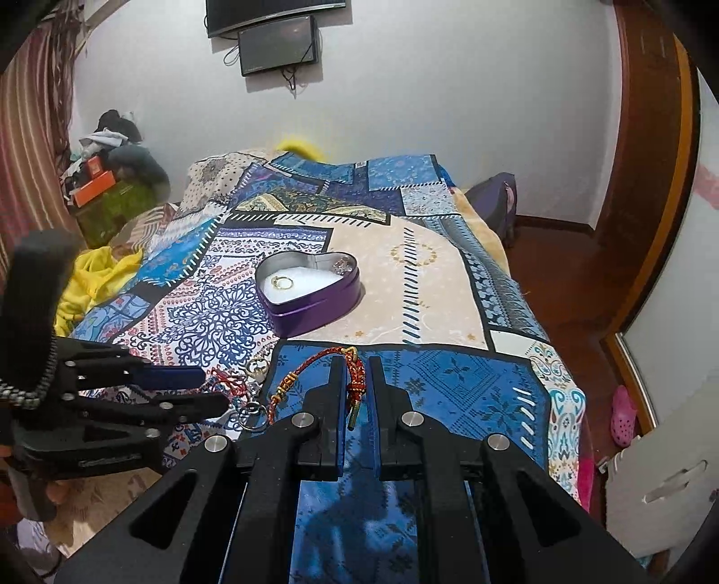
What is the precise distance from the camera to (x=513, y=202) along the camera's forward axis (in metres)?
1.18

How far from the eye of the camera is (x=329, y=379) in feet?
0.34

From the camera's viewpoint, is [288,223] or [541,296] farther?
[541,296]

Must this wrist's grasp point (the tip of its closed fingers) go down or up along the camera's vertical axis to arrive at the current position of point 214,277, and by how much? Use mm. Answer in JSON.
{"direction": "up", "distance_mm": 60}

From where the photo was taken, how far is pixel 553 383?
16.8 cm

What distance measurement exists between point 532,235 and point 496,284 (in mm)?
1619

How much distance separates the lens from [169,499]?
0.04 m

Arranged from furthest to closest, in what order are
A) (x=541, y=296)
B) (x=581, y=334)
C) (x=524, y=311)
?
(x=541, y=296)
(x=581, y=334)
(x=524, y=311)

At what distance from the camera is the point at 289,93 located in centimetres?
112.9

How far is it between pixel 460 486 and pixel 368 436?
10.8cm

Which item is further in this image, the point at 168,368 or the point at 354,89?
the point at 354,89

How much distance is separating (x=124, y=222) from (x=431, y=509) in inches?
70.79

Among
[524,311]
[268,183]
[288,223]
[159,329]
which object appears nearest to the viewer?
[159,329]

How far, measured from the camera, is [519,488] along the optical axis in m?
0.05

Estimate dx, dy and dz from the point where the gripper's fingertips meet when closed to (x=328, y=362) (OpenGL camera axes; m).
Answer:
(-0.017, -0.011, -0.070)

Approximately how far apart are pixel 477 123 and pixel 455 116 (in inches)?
5.14

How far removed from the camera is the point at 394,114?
3.891ft

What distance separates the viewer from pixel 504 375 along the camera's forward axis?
0.18 metres

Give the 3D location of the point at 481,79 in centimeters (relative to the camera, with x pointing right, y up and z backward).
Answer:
(68.2, 112.6, -98.4)

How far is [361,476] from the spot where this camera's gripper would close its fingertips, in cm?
6.3

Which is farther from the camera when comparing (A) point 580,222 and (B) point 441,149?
(A) point 580,222

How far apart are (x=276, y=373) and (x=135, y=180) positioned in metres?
1.83

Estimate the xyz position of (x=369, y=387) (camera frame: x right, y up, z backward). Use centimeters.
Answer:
(0.7, -3.5, -10.3)

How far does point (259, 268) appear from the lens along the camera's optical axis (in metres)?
0.27

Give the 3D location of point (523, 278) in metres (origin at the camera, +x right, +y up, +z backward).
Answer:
(0.870, 0.092, -1.199)

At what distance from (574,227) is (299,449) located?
2.22m

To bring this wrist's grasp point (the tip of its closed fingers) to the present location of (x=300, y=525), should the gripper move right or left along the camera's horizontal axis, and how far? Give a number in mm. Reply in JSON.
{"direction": "left", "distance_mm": 28}
